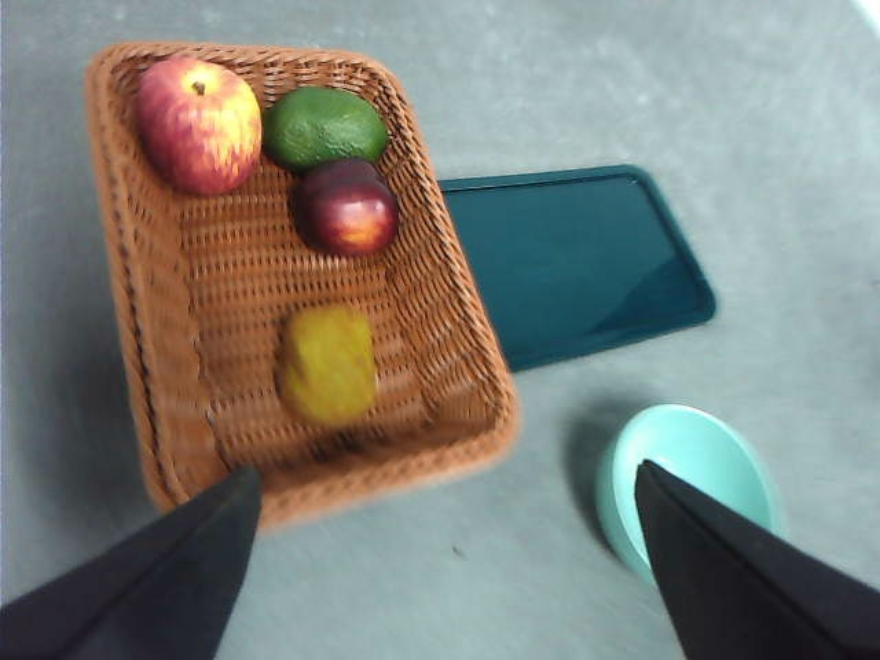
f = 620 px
If you rotated this photo by 180 degrees, would the yellowish fruit be the lower of the two, compared with the green fruit at (326, 127)?
(A) no
(B) yes
A

Turned upside down by a half turn, would the image show the red-and-yellow apple in its left half?
(A) yes
(B) no
B

Suppose the arm on whichever side of the frame is closer handles the red-and-yellow apple. Is that the right-side arm?
(A) yes
(B) no
B

